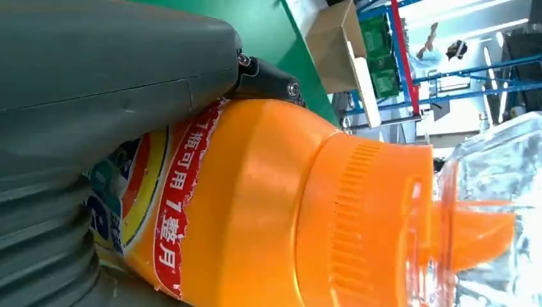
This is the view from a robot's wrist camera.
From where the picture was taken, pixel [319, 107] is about 0.853 m away.
